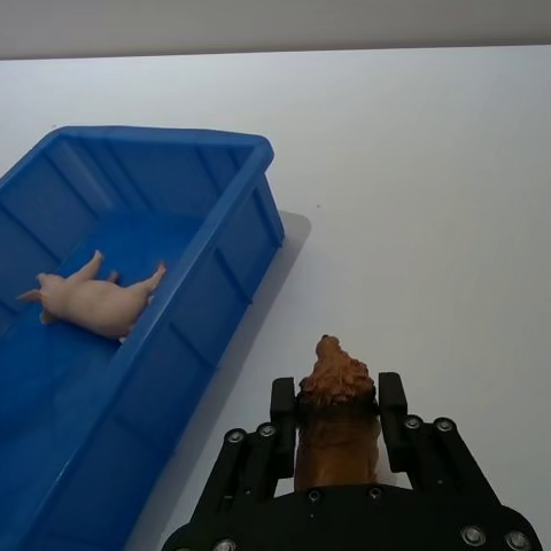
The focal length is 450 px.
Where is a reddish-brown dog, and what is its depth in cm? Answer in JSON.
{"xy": [334, 421], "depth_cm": 15.6}
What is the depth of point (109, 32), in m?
0.541
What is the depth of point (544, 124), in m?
0.326
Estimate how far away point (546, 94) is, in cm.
34.6
